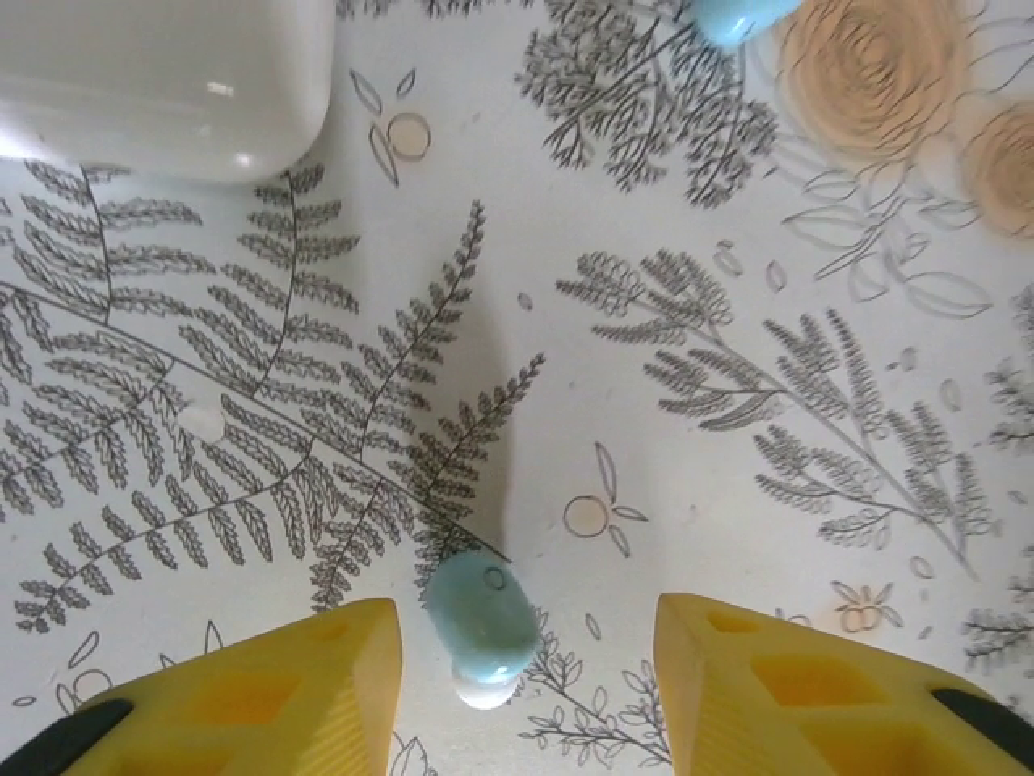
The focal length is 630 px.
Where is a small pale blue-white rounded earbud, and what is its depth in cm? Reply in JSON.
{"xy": [482, 615], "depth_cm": 10.3}
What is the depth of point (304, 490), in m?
0.107
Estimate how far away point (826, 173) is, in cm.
12.1
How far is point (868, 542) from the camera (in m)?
0.129
